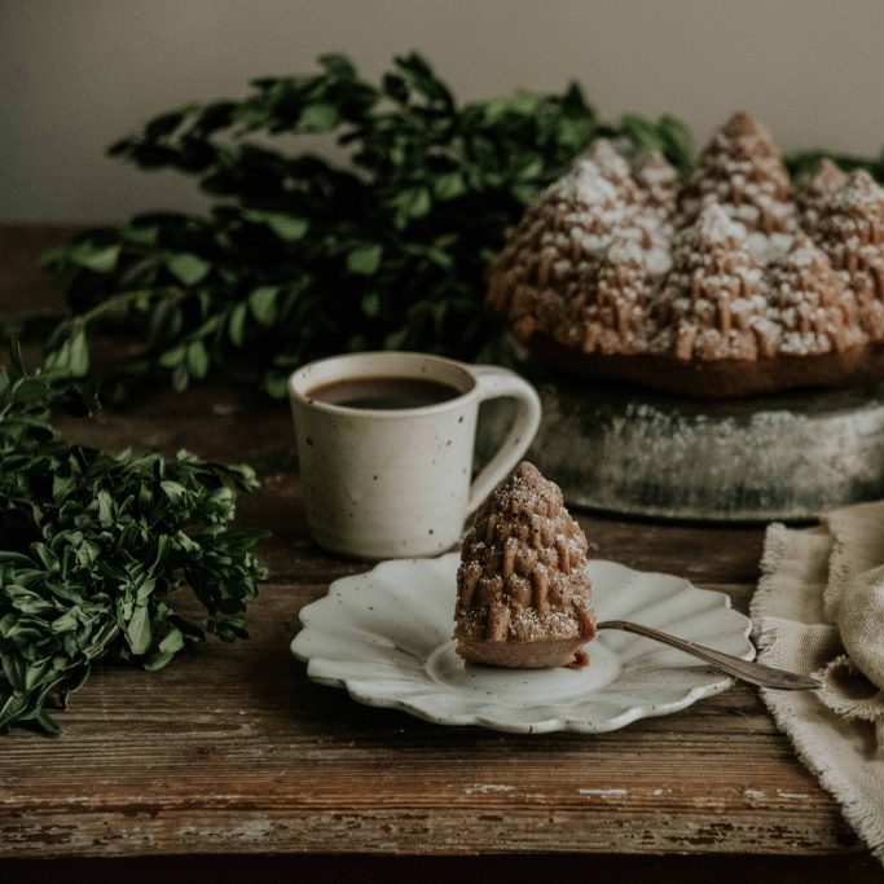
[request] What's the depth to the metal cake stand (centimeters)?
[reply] Approximately 103.5 cm.
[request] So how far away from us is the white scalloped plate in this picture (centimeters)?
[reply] Approximately 87.4 cm.
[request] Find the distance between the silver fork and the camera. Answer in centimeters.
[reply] Approximately 87.6 cm.
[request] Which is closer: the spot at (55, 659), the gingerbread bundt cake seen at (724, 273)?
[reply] The spot at (55, 659).
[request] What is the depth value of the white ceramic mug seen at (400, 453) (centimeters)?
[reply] Approximately 98.0 cm.
